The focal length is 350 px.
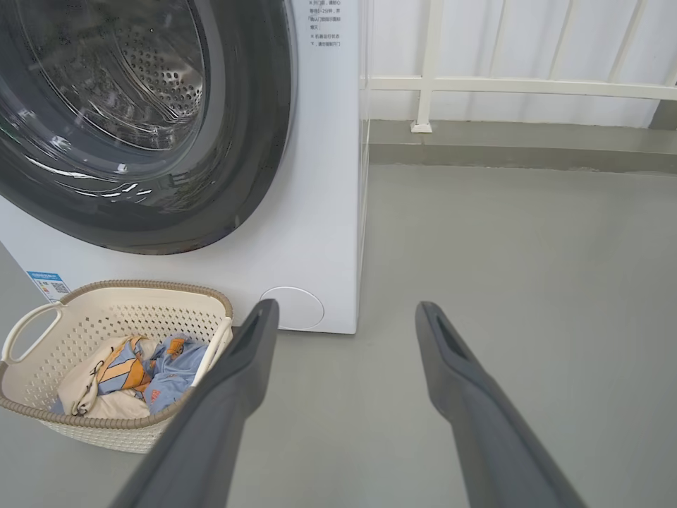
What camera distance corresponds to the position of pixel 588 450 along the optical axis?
17.77 inches

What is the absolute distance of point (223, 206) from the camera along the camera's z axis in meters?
0.40

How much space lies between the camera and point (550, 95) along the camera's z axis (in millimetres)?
1144

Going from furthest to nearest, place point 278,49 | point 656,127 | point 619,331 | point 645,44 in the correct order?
point 656,127 > point 645,44 > point 619,331 > point 278,49

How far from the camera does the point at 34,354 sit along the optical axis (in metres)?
0.47

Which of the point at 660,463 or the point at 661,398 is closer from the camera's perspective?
the point at 660,463

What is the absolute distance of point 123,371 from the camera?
1.580 ft

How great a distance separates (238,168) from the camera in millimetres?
373

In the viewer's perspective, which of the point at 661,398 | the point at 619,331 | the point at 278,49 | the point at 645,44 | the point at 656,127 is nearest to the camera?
the point at 278,49

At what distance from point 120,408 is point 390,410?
0.37 meters

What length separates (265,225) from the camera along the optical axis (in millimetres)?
459

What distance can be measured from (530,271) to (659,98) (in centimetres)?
79.3

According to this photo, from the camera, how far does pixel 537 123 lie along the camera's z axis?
1204mm

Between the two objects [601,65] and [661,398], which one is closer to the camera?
[661,398]

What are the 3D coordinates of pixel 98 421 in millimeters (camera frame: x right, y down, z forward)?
(-249, 174, 357)

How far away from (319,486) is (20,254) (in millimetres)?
576

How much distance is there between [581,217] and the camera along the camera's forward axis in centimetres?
87.8

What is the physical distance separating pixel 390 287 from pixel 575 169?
823 mm

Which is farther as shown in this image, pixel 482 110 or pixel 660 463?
pixel 482 110

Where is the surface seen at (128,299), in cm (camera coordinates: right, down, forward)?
(-33.3, 7.2, 55.2)

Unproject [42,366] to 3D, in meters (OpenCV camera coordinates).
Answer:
(-0.410, 0.156, 0.473)

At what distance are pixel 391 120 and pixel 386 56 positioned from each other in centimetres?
21.2

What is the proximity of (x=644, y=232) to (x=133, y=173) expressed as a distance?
1.05 metres
